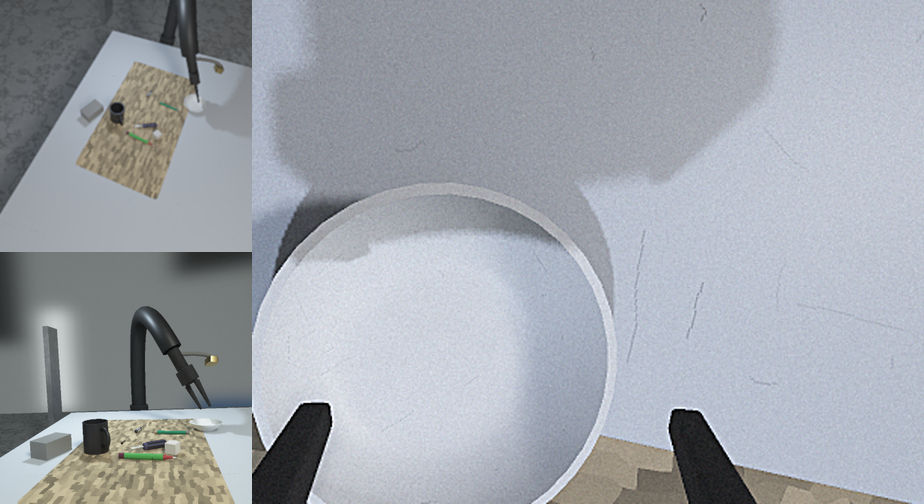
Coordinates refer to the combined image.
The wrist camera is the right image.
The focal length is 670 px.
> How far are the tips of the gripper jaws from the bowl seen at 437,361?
67 mm
